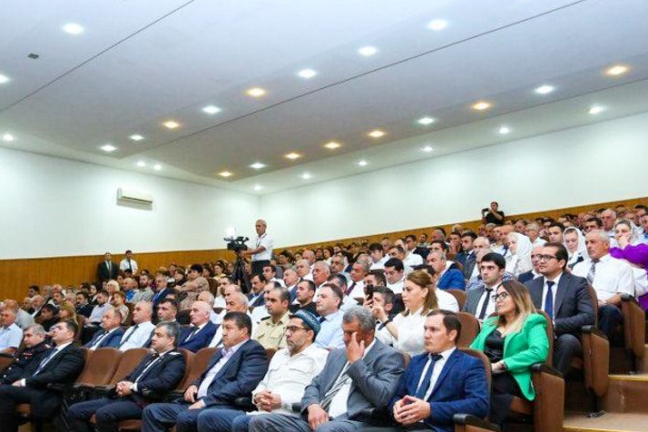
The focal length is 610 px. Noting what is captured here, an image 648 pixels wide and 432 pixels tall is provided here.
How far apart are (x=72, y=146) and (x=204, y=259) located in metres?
3.53

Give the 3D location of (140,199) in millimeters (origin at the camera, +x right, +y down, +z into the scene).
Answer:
(-3037, -265, 9955)

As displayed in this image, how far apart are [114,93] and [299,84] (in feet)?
6.19

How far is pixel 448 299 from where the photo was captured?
3373 millimetres

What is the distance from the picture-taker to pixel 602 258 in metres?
3.41

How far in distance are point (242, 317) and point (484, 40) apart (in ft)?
11.7

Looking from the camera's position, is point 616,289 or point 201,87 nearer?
point 616,289

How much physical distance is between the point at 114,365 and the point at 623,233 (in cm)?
309

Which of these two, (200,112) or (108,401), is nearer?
(108,401)

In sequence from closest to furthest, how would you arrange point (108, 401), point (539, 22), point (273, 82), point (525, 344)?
point (525, 344) → point (108, 401) → point (539, 22) → point (273, 82)

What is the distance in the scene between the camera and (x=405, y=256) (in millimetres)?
5497

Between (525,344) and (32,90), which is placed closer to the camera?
(525,344)

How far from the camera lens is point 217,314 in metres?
4.82

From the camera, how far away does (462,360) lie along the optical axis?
2042 mm

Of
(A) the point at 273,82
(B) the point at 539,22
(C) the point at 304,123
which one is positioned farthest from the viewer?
(C) the point at 304,123

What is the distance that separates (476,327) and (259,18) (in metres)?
3.09

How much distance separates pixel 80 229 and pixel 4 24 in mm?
4859

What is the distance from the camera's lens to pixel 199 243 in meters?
10.9

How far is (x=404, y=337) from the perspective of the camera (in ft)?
8.84

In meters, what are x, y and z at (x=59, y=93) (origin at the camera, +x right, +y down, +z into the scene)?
(-2.71, -1.24, 6.22)

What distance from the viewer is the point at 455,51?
217 inches

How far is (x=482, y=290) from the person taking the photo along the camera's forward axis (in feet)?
11.1

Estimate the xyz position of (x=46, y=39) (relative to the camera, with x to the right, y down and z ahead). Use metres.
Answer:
(-2.28, -1.44, 5.03)
